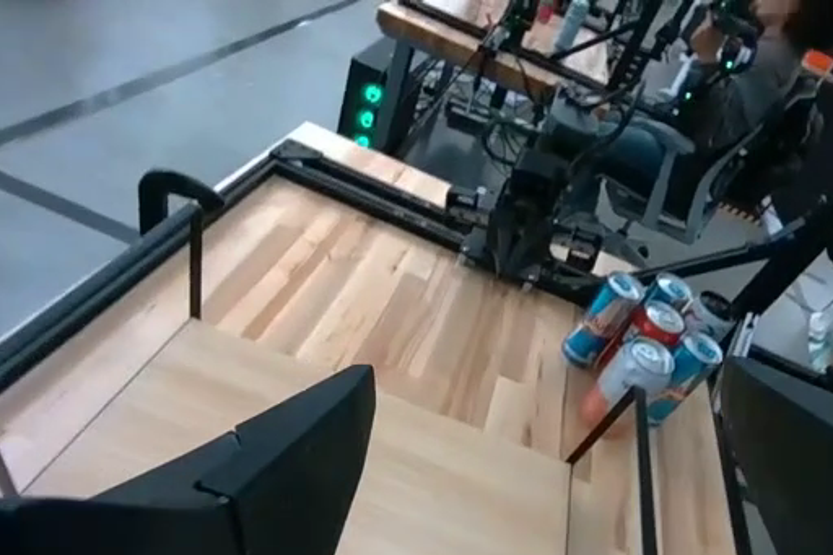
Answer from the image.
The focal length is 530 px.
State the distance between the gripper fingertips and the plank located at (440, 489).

approx 402 mm

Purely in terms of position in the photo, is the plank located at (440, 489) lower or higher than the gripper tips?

lower

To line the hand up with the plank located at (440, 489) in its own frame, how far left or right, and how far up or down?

58 mm left, 270 mm down

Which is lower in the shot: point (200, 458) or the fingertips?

point (200, 458)

